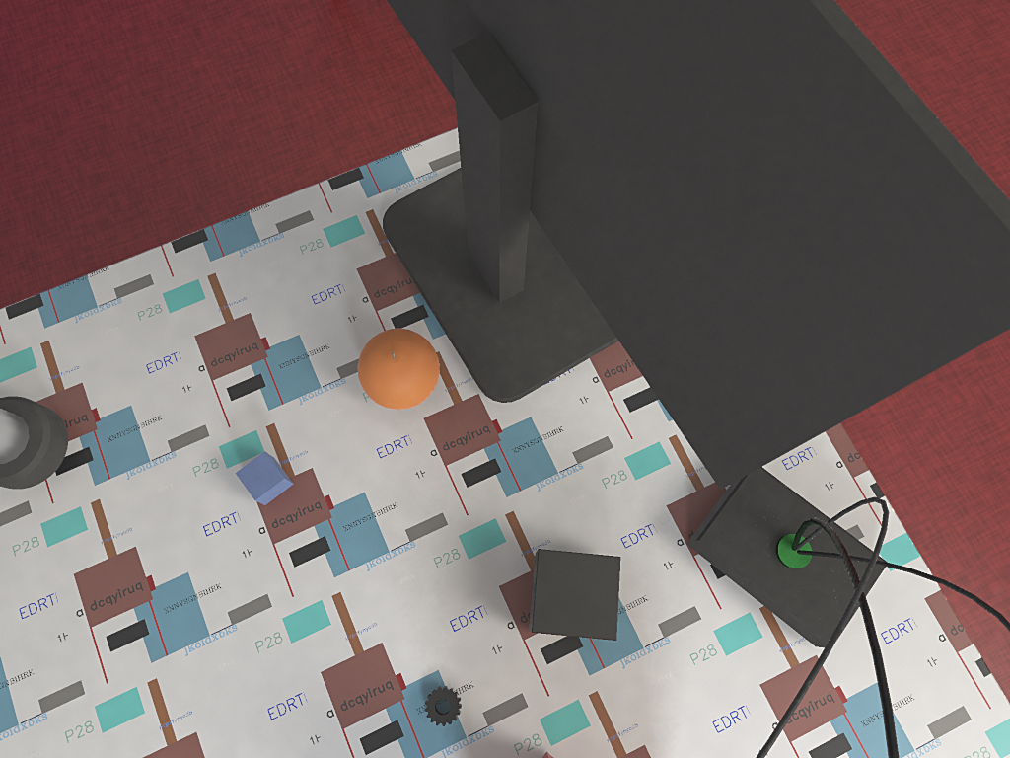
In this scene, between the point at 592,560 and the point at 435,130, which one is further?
the point at 435,130

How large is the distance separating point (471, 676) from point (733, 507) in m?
0.246

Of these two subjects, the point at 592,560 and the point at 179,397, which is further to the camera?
the point at 179,397

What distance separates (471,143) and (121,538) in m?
0.431

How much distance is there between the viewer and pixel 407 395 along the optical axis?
634 mm

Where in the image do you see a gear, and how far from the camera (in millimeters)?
[436, 713], 599 millimeters

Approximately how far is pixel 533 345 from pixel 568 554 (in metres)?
0.188

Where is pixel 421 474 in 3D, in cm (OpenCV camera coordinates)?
(-7.1, 8.1, 66.4)

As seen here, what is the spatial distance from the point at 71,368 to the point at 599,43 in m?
0.560

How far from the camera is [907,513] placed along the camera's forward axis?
53.31 inches

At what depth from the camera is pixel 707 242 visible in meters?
0.354

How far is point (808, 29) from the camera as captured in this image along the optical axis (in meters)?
0.231

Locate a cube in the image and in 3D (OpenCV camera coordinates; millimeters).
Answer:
[264,478], at (-194, 80, 633)

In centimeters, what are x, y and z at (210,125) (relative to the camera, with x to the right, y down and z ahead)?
(-58.7, -50.5, 156.4)

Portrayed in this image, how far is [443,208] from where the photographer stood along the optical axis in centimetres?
72.4

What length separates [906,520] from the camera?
1.351 meters

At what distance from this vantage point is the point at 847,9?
1.656 m

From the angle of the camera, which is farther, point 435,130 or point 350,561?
point 435,130

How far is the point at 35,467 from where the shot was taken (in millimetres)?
632
